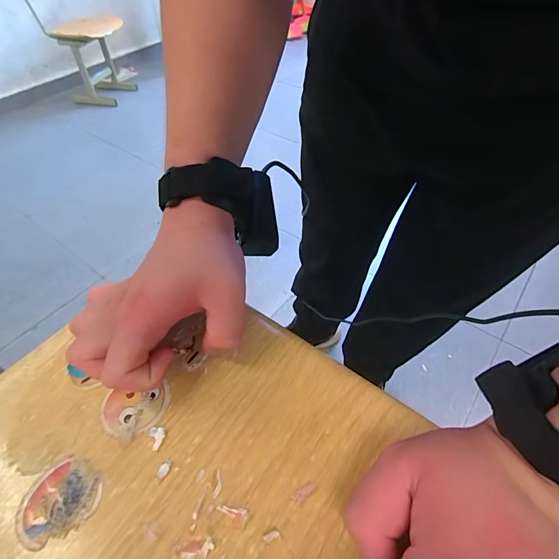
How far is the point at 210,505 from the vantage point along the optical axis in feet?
0.664

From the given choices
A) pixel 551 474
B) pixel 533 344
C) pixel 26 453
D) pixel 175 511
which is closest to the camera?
pixel 551 474

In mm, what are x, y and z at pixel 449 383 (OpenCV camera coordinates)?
(483, 294, 1057)

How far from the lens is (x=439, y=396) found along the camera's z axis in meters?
1.036

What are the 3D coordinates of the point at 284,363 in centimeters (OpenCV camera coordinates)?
(0.3, 5.9, 25.8)

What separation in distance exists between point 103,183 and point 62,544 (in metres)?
2.417

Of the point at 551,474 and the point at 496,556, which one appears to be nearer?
the point at 496,556

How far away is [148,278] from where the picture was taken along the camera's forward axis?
0.763 feet

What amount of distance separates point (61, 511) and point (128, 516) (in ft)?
0.127

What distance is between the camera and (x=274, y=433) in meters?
0.227

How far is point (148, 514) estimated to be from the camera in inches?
7.90

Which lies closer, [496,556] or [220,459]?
[496,556]

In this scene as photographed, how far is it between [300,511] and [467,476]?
0.089m

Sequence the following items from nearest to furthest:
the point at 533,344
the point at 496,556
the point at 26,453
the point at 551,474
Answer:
the point at 496,556 < the point at 551,474 < the point at 26,453 < the point at 533,344

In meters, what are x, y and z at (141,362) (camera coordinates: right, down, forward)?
(-0.084, 0.050, 0.219)

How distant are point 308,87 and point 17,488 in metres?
0.505

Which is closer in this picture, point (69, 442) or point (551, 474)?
point (551, 474)

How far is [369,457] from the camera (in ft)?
0.715

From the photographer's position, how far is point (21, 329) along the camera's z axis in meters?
1.262

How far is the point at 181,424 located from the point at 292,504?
3.19 inches

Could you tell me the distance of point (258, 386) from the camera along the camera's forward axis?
247 millimetres

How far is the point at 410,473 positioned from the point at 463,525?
26mm

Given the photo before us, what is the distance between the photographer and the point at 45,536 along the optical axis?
0.195m
